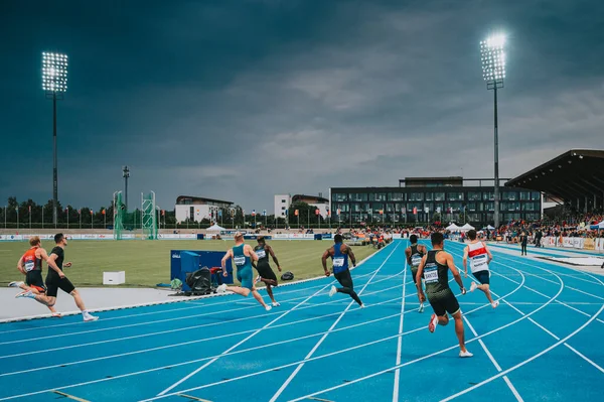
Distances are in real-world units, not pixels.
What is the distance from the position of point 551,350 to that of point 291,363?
444 centimetres

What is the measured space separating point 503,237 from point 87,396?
6908cm

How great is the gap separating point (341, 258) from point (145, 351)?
513 centimetres

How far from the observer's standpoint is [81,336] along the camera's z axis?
10.1 meters

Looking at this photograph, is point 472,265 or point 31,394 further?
point 472,265

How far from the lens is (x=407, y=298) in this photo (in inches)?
601

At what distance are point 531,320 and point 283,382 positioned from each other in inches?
275

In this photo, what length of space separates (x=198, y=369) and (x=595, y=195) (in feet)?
228

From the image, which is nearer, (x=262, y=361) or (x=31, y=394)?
(x=31, y=394)

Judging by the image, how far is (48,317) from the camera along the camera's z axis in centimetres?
1200

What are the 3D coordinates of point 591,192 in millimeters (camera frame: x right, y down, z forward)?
(37319, -1038, 67562)

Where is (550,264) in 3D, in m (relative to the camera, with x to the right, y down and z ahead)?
(13.48, 3.44, 28.45)

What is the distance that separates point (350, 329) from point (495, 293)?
7.69 m

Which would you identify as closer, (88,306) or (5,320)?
(5,320)

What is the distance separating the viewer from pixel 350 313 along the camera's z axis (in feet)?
41.4

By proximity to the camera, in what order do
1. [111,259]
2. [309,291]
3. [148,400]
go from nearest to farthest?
[148,400], [309,291], [111,259]

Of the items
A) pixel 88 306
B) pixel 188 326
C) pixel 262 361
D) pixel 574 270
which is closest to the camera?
pixel 262 361

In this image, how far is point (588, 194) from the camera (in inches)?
2744

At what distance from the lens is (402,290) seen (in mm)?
17266

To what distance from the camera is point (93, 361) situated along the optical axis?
27.0ft

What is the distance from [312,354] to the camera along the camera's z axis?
28.2 ft

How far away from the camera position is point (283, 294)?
16422mm

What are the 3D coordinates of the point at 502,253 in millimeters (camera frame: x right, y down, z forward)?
(15164, 3952, 39562)
